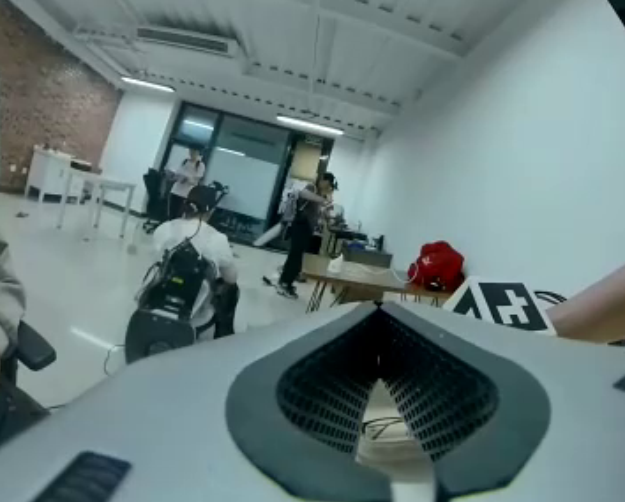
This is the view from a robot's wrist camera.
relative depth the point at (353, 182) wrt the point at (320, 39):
6.9 feet.
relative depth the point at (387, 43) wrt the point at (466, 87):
1.3 feet.
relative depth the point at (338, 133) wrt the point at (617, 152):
12.2 feet.
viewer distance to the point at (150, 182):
14.2 feet.
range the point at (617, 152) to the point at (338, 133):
13.7 feet.
